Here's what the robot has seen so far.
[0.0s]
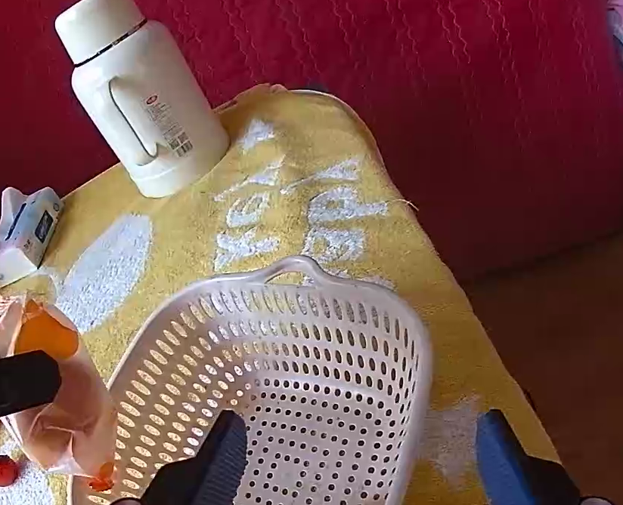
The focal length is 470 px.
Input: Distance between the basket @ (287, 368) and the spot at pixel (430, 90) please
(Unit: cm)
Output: The basket @ (287, 368) and the spot at pixel (430, 90) are 80.9 centimetres apart.
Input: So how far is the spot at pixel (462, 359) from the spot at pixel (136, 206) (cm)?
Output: The straight-line distance between the spot at pixel (462, 359) and the spot at pixel (136, 206) is 42.1 centimetres.
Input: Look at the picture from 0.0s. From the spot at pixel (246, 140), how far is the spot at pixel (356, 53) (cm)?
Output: As the crow flies, the spot at pixel (246, 140) to the spot at pixel (356, 53) is 48.6 centimetres.
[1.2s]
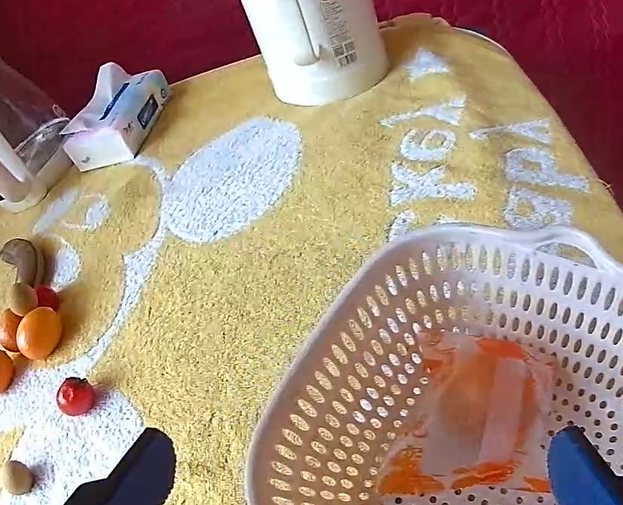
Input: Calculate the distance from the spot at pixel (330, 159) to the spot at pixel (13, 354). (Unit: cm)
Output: The straight-line distance between the spot at pixel (330, 159) and the spot at pixel (13, 354) is 33.6 centimetres.
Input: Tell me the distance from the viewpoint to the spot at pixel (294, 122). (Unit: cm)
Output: The camera is separated from the spot at pixel (294, 122) by 43.6 centimetres.
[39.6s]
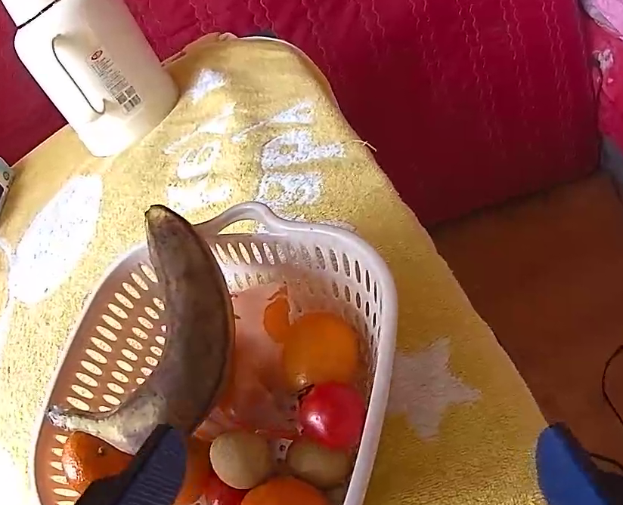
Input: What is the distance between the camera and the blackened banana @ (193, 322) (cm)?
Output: The camera's distance to the blackened banana @ (193, 322) comes out to 19.0 centimetres.
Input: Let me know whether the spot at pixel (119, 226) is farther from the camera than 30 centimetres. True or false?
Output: True.
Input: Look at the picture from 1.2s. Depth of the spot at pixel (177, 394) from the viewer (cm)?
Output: In camera coordinates, the spot at pixel (177, 394) has a depth of 27.9 centimetres.
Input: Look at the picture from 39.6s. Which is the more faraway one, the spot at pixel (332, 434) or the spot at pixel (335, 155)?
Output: Of the spot at pixel (332, 434) and the spot at pixel (335, 155), the camera is farther from the spot at pixel (335, 155).
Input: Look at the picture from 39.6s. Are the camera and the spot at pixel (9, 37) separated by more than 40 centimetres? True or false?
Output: True.
